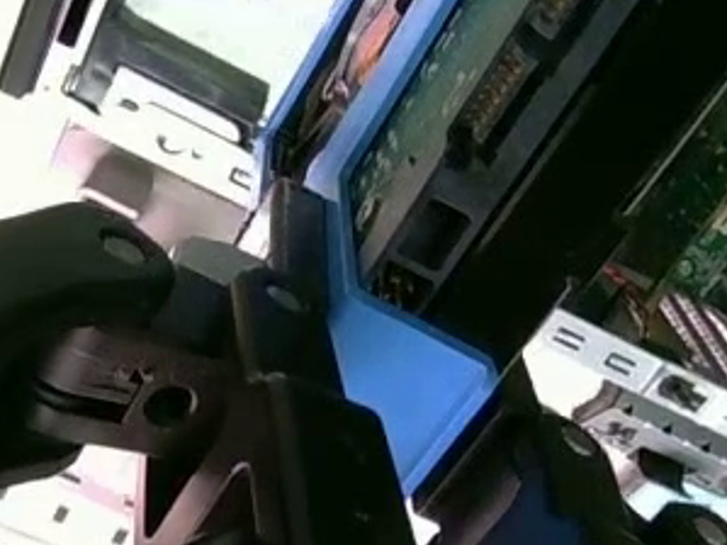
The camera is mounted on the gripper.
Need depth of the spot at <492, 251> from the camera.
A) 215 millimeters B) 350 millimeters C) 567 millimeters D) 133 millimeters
D
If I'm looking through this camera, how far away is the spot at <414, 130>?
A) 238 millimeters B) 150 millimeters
B
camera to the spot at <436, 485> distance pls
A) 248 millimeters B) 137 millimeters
B
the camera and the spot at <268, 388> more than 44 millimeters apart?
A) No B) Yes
B
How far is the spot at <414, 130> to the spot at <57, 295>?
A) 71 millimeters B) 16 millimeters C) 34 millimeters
A
